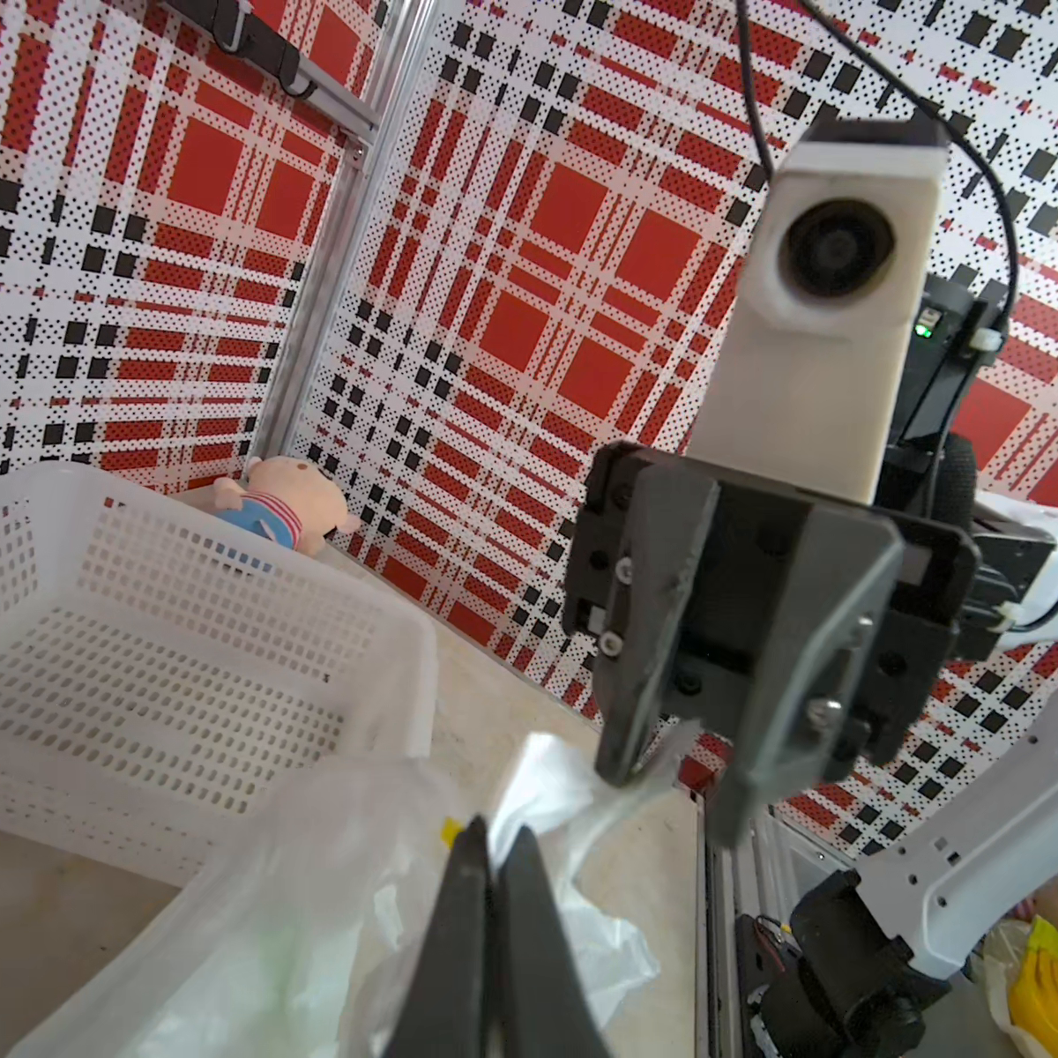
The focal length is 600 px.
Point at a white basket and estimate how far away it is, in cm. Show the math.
Position in the image: (65, 663)
Endpoints: (23, 836), (138, 486)
Apparent size = √((138 − 23)² + (836 − 486)²) = 368 px
Physical size ≈ 25.4 cm
Depth = focal length × physical size ÷ apparent size = 600 × 25.4 ÷ 368 = 41.4 cm
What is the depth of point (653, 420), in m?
0.70
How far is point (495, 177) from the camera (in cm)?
69.9
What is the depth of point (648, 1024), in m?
0.44
